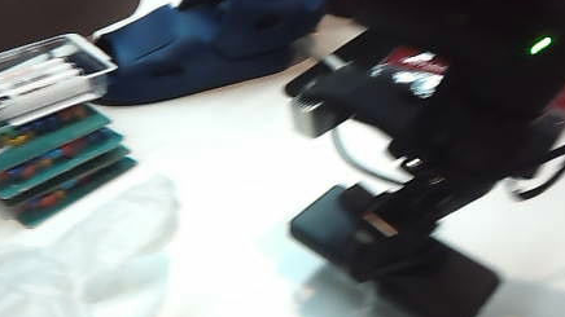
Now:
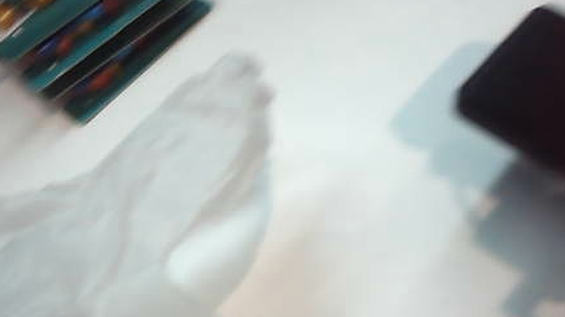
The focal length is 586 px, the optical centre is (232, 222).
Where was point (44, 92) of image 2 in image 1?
[7, 201]
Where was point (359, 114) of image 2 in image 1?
[231, 237]
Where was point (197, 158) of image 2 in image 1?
[137, 224]
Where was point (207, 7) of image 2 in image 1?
[133, 164]
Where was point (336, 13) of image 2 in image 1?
[220, 178]
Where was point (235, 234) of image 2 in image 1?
[142, 303]
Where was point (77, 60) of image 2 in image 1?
[37, 182]
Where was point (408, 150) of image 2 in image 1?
[261, 260]
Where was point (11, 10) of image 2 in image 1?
out of view
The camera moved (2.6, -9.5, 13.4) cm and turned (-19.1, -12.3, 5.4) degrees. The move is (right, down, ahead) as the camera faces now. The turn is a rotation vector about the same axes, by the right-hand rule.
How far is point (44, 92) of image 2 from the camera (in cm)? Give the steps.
In image 1: (7, 201)
Lens distortion: small
Without the rotation = (7, 201) rotated by (19.1, 12.3, -5.4) degrees = (123, 19)
Shift in x = 123 - 44 = 79 px
Pixels from centre = 123 - 232 = -109 px
Depth = (focal length × move right - pixels from centre × move ahead) / shift = (586 × 2.6 - (-109) × 13.4) / 79 = (1523.6 - (-1460.6)) / 79 = 2984.2 / 79 = 37.8 cm
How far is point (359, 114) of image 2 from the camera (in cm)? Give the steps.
In image 1: (231, 237)
Lens distortion: small
Without the rotation = (231, 237) rotated by (19.1, 12.3, -5.4) degrees = (355, 27)
Shift in y = 27 - 114 = -87 px
Pixels from centre = 27 - 222 = -195 px
Depth = (focal length × move down - pixels from centre × move ahead) / shift = (586 × (-9.5) - (-195) × 13.4) / (-87) = (-5567 - (-2613)) / (-87) = -2954 / (-87) = 34.0 cm
